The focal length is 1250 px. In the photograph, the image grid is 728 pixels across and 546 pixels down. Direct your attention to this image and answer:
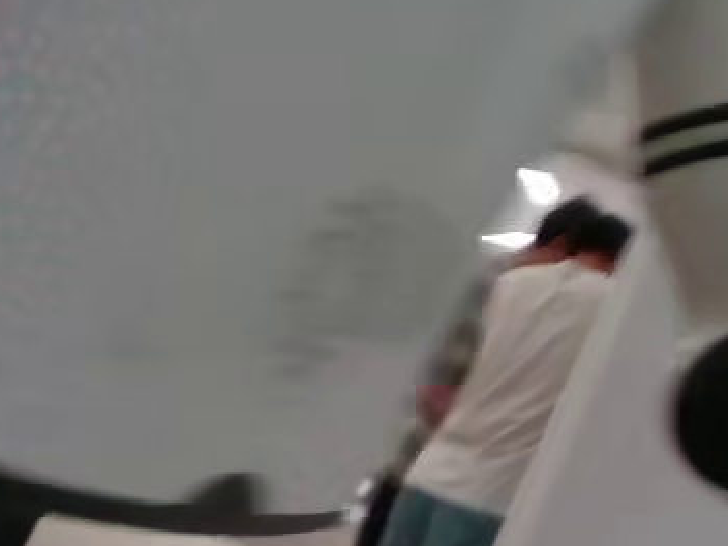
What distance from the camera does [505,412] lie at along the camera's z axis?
230.2cm

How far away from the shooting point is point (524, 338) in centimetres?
225.1

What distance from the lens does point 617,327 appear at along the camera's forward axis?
2.765 feet

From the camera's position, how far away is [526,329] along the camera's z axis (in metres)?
2.25

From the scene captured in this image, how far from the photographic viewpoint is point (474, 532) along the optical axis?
2331 millimetres
